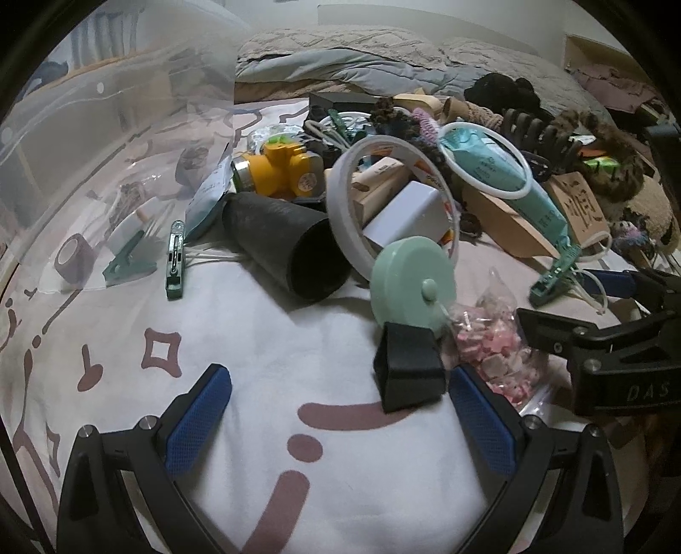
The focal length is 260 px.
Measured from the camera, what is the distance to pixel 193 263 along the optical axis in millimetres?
156

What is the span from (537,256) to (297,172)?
0.19 metres

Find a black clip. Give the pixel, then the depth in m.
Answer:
[406,370], 0.087 m

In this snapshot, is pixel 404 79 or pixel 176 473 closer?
pixel 176 473

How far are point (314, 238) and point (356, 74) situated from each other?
749mm

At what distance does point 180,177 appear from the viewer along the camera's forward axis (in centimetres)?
21.9

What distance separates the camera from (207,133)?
0.27m

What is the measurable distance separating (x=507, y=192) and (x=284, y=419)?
0.604 feet

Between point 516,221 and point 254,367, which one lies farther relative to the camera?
point 516,221

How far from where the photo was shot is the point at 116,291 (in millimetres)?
142

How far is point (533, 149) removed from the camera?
0.544ft

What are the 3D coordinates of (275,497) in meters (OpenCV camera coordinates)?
(-0.022, 0.072, 0.069)

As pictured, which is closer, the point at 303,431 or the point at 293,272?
the point at 303,431

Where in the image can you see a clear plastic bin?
(85, 141)

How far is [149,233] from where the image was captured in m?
0.16

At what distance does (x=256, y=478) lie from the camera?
0.243 ft

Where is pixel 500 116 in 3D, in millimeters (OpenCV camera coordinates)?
(199, -216, 221)

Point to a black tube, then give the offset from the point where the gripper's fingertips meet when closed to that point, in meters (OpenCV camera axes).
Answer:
(289, 247), offset (-0.021, -0.055, -0.017)

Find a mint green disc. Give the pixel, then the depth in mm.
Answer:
(410, 283), 107 mm

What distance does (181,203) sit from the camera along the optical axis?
0.18 metres

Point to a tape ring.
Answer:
(383, 204)

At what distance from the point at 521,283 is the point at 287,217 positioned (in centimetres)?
14.3
